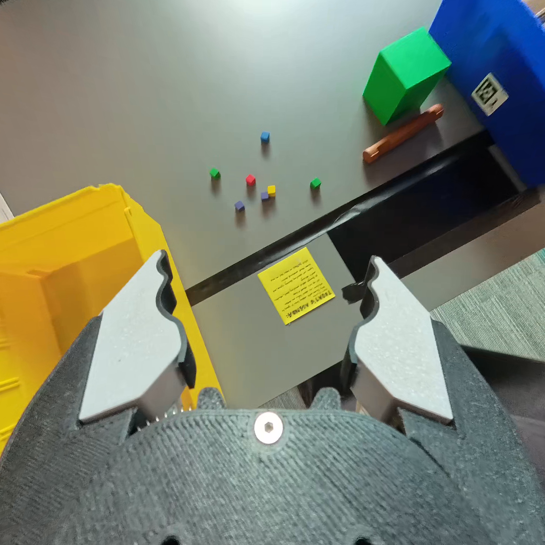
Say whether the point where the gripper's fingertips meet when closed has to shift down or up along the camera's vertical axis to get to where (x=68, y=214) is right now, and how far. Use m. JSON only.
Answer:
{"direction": "up", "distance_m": 0.047}

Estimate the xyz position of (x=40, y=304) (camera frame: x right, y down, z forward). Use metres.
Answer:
(-0.314, 0.043, 0.310)

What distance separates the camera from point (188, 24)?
36.3cm

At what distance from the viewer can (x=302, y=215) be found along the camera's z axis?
0.322 metres

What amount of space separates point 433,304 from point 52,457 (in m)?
0.360

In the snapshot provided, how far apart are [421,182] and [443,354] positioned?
0.330 m

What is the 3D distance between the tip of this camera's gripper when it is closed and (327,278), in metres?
0.176

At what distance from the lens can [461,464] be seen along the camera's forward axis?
0.048 metres

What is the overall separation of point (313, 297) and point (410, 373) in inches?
9.57

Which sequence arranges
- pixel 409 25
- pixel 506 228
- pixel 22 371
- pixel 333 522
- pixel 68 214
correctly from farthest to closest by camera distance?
pixel 409 25 > pixel 506 228 > pixel 22 371 > pixel 68 214 > pixel 333 522

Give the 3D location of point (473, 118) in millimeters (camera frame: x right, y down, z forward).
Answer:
(287, -220, 326)

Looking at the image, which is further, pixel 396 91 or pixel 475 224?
pixel 475 224

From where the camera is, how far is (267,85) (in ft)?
1.135

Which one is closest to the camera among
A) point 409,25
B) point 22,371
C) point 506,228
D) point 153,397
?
point 153,397

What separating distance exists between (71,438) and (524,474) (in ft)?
0.320

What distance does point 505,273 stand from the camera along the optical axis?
1.019 metres

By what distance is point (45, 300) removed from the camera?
317mm

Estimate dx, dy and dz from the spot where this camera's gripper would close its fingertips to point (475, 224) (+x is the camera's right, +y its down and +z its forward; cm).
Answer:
(27.5, -5.1, 15.7)

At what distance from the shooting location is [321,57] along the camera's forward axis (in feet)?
1.139

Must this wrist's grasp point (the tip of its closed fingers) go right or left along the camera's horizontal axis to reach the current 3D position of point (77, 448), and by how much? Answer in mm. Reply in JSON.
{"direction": "left", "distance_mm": 43}

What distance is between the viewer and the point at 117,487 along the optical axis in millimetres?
42

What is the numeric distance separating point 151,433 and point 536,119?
0.450m

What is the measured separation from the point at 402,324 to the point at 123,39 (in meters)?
0.558

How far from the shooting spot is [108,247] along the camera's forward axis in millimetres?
323

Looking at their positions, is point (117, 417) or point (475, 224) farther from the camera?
point (475, 224)

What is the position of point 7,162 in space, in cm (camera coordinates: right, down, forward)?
(-40.3, -16.7, 34.8)

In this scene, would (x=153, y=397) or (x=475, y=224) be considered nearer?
(x=153, y=397)
